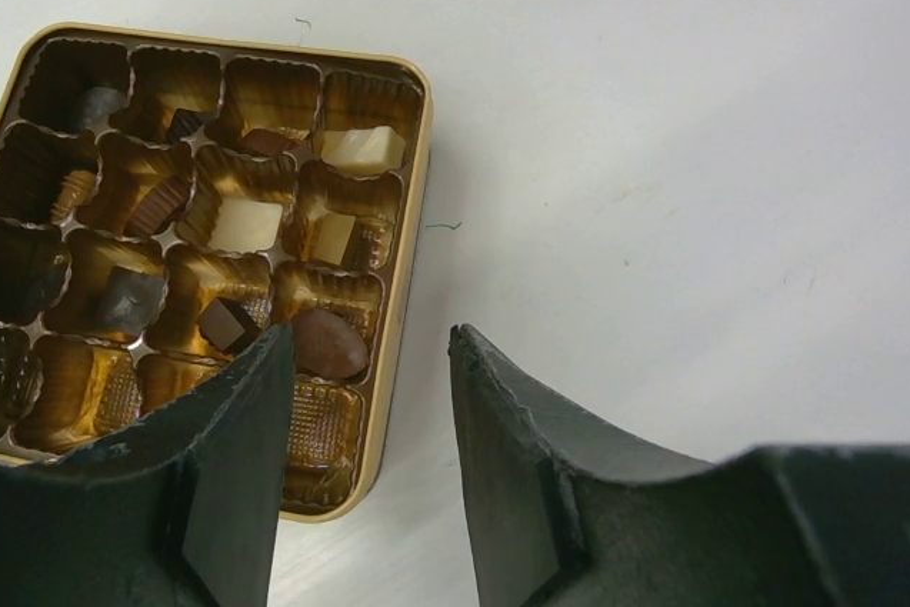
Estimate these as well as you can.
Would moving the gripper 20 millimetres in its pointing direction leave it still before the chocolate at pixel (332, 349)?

yep

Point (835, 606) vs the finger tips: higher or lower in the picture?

In the picture, point (835, 606) appears lower than the finger tips.

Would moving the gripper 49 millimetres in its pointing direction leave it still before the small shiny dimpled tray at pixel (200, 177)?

yep

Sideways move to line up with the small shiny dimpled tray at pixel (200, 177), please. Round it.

Compared with the fingertips, the small shiny dimpled tray at pixel (200, 177) sits off to the side by 7 centimetres left.

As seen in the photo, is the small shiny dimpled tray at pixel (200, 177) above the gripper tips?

Yep.

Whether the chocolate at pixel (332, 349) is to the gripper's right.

nope

